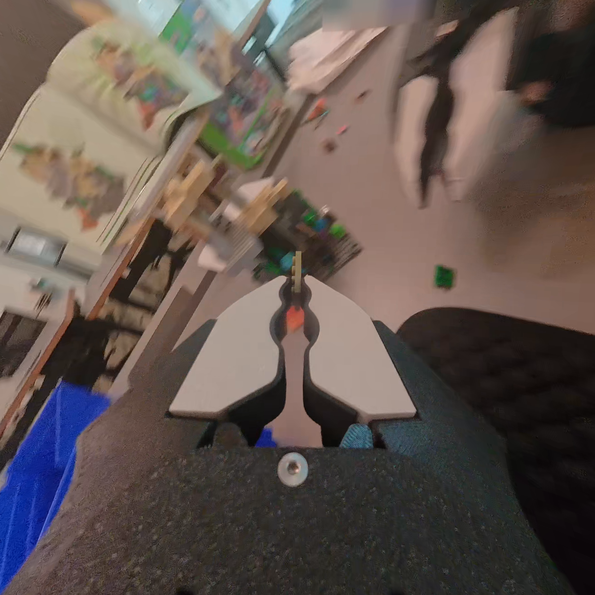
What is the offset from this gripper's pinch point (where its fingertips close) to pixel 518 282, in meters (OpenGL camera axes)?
(0.167, 0.002, -0.043)

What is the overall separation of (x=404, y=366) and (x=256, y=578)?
2.33 inches

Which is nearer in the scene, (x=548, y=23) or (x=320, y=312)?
(x=320, y=312)

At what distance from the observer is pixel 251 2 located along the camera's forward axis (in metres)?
4.015

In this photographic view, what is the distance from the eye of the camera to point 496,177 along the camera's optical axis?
22.9 centimetres

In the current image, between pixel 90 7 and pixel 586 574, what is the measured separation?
78.8cm

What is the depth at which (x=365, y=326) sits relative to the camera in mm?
93

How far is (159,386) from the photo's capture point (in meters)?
0.069

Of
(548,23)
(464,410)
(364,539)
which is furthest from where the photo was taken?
(548,23)

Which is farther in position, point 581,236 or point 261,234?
point 261,234

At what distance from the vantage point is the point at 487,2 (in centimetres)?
13.9

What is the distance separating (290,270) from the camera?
30.8 cm

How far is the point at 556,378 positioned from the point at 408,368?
132 mm

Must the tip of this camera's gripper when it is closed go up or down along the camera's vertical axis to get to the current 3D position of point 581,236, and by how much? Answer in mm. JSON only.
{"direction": "up", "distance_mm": 33}

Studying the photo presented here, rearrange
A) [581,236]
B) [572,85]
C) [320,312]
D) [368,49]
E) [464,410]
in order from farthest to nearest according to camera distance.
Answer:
[368,49], [572,85], [581,236], [320,312], [464,410]

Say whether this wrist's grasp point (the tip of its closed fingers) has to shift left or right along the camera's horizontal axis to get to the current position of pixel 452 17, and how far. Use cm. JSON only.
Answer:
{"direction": "right", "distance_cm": 9.7}

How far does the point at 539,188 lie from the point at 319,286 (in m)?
0.222

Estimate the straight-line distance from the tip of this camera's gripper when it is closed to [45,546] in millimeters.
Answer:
121

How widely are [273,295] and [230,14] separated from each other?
19.576 ft

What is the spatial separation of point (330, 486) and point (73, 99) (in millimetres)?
589

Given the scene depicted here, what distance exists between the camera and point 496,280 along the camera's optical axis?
196 mm

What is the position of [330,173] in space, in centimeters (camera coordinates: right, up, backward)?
(5.3, 20.1, -40.4)

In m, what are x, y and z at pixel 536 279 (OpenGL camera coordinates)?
(0.173, 0.013, -0.180)

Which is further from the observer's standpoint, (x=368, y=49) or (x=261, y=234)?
(x=368, y=49)

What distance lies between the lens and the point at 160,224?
1.974 meters

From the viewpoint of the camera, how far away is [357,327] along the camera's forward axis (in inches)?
3.61

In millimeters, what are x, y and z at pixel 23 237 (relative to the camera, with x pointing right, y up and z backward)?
(-2231, 488, -2032)
